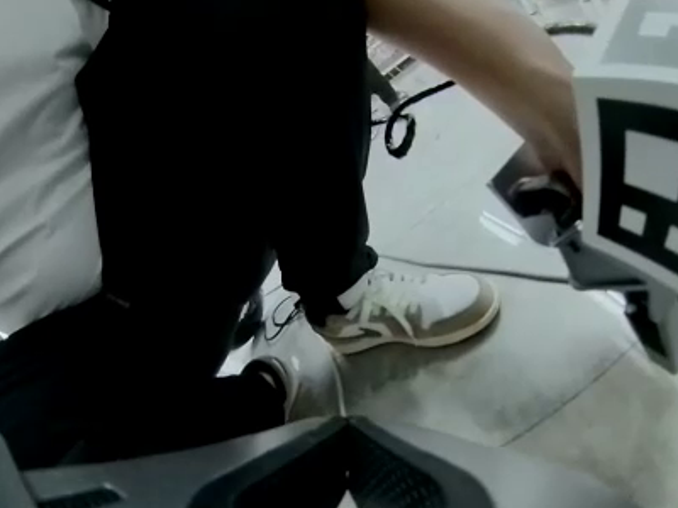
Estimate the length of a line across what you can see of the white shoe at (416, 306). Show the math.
True size ≈ 18.9 cm
Endpoints: (347, 312), (499, 301)
Size in pixels = sqrt((499 - 347)^2 + (312 - 301)^2) = 152 px
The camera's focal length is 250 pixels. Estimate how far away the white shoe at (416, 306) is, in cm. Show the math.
Depth = focal length * true size / size in pixels = 250 * 18.9 / 152 = 31.1 cm
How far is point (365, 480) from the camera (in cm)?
9.2
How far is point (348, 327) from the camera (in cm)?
34.7
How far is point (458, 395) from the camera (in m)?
0.251
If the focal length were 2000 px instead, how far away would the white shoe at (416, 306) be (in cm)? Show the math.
Depth = focal length * true size / size in pixels = 2000 * 18.9 / 152 = 248.7 cm
